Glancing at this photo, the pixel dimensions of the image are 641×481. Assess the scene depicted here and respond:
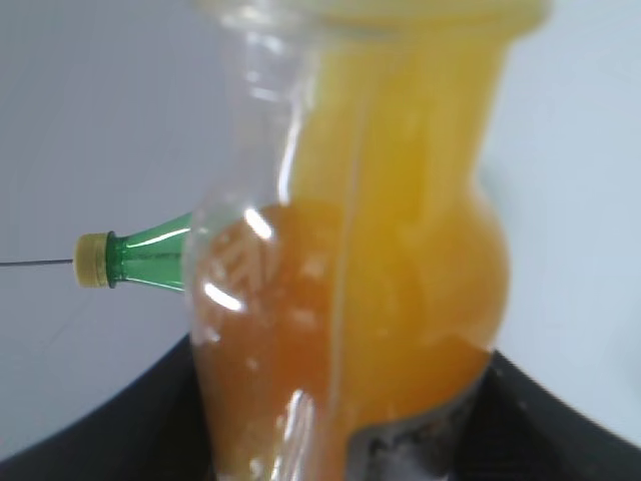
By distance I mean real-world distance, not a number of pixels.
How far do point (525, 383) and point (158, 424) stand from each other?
6.2 centimetres

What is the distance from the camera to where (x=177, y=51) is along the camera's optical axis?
0.378 metres

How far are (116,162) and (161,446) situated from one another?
34.8 centimetres

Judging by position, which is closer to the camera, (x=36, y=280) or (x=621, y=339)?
(x=621, y=339)

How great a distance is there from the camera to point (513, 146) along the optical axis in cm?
27.2

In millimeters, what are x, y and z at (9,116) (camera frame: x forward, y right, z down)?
(369, -234, -81)

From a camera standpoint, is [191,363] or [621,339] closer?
[191,363]

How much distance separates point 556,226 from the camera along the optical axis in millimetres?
242

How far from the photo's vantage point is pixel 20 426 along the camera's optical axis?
417mm

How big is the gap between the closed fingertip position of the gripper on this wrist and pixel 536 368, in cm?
17.4

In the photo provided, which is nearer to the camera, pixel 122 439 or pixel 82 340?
pixel 122 439

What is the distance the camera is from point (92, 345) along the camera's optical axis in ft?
1.363

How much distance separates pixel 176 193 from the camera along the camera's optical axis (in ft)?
1.301

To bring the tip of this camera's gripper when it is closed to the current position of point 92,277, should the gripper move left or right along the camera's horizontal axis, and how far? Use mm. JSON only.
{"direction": "left", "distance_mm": 125}

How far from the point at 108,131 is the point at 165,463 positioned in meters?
0.351

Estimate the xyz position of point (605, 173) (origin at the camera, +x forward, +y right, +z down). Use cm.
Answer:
(21.7, 12.3, -2.3)

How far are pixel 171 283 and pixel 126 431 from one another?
20.9 centimetres

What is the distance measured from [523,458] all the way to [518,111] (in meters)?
0.233

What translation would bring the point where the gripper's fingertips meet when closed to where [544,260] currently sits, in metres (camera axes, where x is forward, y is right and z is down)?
(0.130, 0.109, -0.015)

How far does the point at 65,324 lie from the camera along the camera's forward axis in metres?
0.407

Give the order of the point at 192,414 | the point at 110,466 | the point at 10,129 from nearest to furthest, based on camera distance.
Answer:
the point at 110,466
the point at 192,414
the point at 10,129

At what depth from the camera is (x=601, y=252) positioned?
21.9 centimetres

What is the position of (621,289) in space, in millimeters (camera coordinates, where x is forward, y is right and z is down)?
(209, 126, 27)

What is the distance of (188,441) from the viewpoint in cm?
9.0

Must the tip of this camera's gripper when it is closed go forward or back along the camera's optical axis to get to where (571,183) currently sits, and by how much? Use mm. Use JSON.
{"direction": "forward", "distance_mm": 115}

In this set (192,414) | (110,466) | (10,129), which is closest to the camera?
(110,466)

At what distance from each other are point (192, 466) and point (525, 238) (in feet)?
0.715
